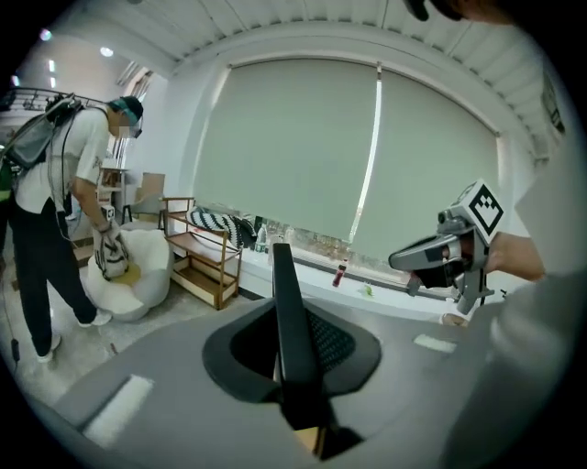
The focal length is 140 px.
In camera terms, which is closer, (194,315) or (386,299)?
(194,315)

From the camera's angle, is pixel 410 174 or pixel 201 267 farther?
pixel 201 267

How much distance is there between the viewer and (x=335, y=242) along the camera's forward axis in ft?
4.311

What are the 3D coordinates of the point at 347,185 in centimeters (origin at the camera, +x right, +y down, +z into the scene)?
(45.3, -37.7, 104.1)

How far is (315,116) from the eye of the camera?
99.1 centimetres

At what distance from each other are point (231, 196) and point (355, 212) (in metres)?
1.158

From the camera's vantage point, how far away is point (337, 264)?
1326 millimetres

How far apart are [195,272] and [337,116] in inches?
79.75

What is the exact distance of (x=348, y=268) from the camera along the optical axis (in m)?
1.284

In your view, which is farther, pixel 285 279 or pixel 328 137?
pixel 328 137

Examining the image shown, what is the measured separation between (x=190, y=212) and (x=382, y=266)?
5.744 feet

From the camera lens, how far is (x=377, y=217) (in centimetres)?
103.2

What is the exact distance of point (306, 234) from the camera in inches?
54.39

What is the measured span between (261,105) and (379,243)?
1.703 m

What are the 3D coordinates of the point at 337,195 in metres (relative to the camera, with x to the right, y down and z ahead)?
(0.374, -0.297, 1.074)

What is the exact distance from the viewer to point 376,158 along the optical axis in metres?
0.953

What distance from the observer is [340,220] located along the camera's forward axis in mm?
1100

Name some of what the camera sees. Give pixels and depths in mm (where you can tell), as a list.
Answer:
- drawn blind (302, 147): 1068 mm
- person (54, 201)
- wooden shelf (207, 263)
- white beanbag (137, 276)
